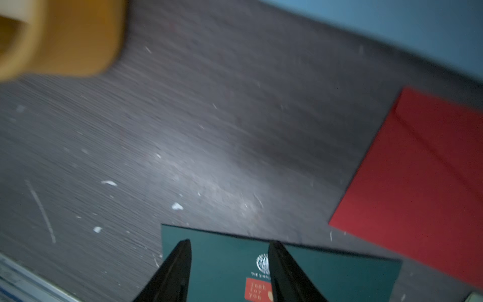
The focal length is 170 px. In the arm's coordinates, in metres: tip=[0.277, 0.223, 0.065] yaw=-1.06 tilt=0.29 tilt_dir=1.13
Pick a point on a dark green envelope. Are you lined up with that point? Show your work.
Dark green envelope: pixel (339, 274)
Where the gripper would land: (247, 198)
Error right in the image ≈ 0.084 m
Error up in the image ≈ -0.063 m
Image right, in the arm's axes = (cos(yaw), sin(yaw)) = (cos(-1.06), sin(-1.06)) = (0.489, -0.872)
Image up, in the arm's axes = (-sin(yaw), cos(yaw)) = (0.872, 0.489)
Move = error right × image right + error up × image up = 0.084 × (0.489, -0.872) + (-0.063) × (0.872, 0.489) = (-0.014, -0.104) m
Target = tip + move = (0.277, 0.223) + (-0.014, -0.104) = (0.263, 0.119) m
Distance to move = √((-0.014)² + (-0.104)²) = 0.105 m
Lined up (within 0.02 m)? 0.105 ≥ 0.02, so no
